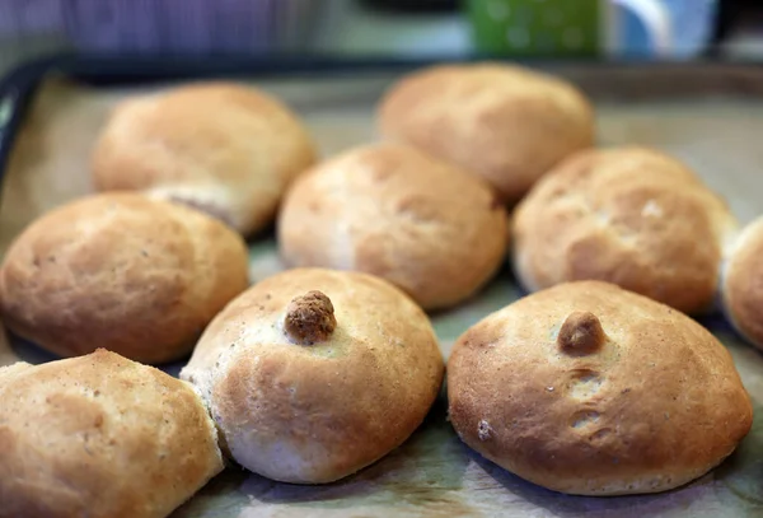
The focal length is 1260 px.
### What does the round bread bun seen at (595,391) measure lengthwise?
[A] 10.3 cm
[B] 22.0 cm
A

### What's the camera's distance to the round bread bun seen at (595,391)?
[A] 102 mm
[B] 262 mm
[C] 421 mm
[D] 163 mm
C

